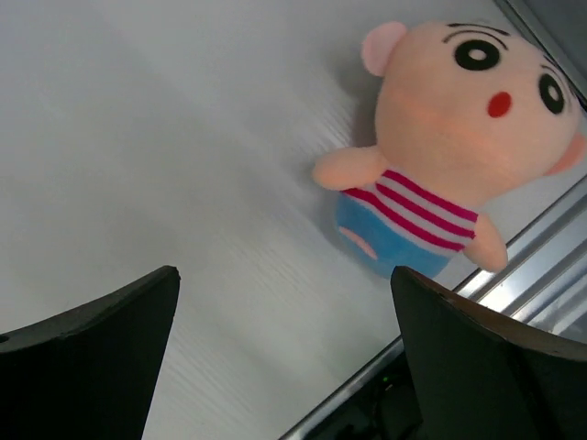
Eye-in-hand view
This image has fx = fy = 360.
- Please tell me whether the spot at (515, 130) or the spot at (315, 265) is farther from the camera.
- the spot at (315, 265)
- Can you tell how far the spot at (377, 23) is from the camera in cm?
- 26.6cm
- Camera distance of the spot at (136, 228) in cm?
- 28.8cm
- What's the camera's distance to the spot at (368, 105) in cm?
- 27.4cm
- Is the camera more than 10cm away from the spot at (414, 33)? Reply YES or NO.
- YES
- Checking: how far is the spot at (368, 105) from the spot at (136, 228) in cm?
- 20.7cm
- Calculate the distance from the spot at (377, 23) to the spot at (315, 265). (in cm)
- 19.1cm
